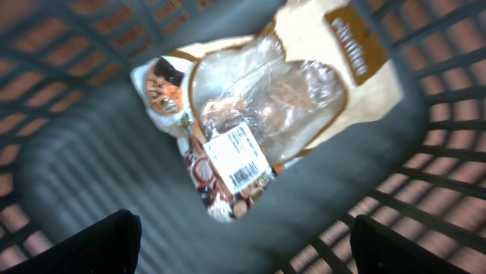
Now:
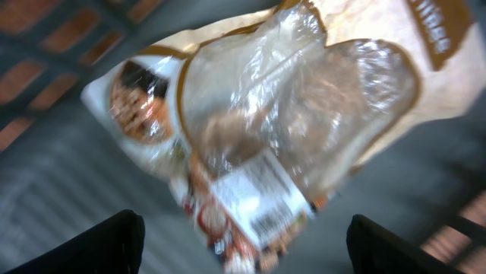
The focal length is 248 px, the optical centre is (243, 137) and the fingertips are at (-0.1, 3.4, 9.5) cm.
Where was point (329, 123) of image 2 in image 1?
[286, 111]
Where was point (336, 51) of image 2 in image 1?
[292, 66]
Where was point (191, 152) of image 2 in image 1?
[194, 122]
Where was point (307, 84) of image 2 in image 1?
[272, 84]
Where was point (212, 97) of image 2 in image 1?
[211, 87]
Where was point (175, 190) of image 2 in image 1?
[180, 146]
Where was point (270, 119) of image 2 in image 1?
[247, 104]
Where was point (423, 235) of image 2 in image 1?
[351, 204]
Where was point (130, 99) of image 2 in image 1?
[157, 82]
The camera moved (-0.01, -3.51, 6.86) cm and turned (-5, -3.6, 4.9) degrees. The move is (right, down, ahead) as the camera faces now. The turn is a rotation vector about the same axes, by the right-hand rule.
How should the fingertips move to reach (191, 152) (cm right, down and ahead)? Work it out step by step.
In image 1: (194, 122)
Lens distortion: small
Without the rotation = (194, 122) rotated by (5, 3.6, -4.9) degrees = (208, 104)
Shift in y = 104 − 152 = -48 px
Pixels from centre = 104 − 137 = -33 px
Depth = (focal length × move down − pixels from centre × move ahead) ÷ shift = (248 × (-3.51) − (-33) × 6.86) ÷ (-48) = (-870.48 − (-226.38)) ÷ (-48) = -644.1 ÷ (-48) = 13.4 cm
Right of the camera = (x − centre x) × depth ÷ focal length = (191 − 243) × 13.4 ÷ 248 = -2.8 cm
Down from the camera = (y − centre y) × depth ÷ focal length = (152 − 137) × 13.4 ÷ 248 = 0.8 cm
Offset = (right, down, depth) − fingertips = (-2.8, 0.8, 13.4) − (-0.1, 3.4, 9.5) = (-2.7, -2.6, 3.9) cm
Between the fingers? no
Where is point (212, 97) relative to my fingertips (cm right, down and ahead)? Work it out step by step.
In image 1: (211, 87)
Lens distortion: small
Without the rotation = (211, 87) rotated by (5, 3.6, -4.9) degrees = (221, 67)
Shift in y = 67 − 97 = -30 px
Pixels from centre = 67 − 137 = -70 px
Depth = (focal length × move down − pixels from centre × move ahead) ÷ shift = (248 × (-3.51) − (-70) × 6.86) ÷ (-30) = (-870.48 − (-480.2)) ÷ (-30) = -390.28 ÷ (-30) = 13.0 cm
Right of the camera = (x − centre x) × depth ÷ focal length = (212 − 243) × 13.0 ÷ 248 = -1.6 cm
Down from the camera = (y − centre y) × depth ÷ focal length = (97 − 137) × 13.0 ÷ 248 = -2.1 cm
Offset = (right, down, depth) − fingertips = (-1.6, -2.1, 13.0) − (-0.1, 3.4, 9.5) = (-1.5, -5.5, 3.5) cm
Between the fingers? no
